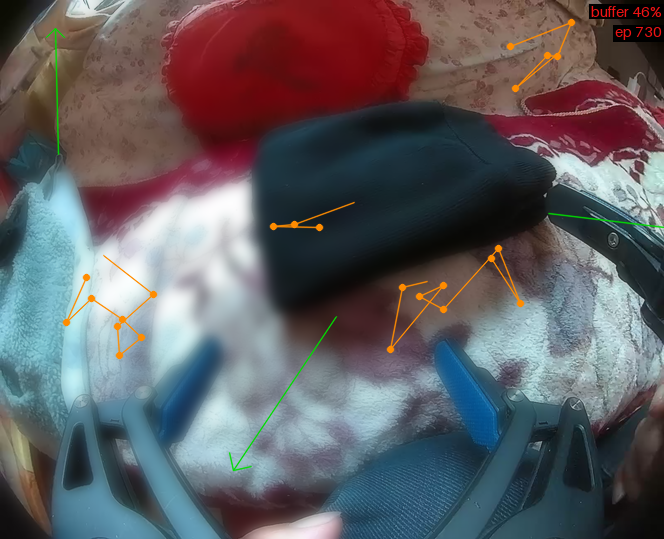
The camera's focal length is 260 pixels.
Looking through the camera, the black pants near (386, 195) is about thirteen centimetres away.
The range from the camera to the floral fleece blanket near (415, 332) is thirteen centimetres.
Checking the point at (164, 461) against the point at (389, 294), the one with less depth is the point at (164, 461).
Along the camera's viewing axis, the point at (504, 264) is fourteen centimetres out.
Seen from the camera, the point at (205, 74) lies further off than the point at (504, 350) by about fourteen centimetres.
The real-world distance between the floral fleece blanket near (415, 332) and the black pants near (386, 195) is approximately eight centimetres.
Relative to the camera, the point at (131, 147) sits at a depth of forty centimetres.
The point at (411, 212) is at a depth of twelve centimetres.
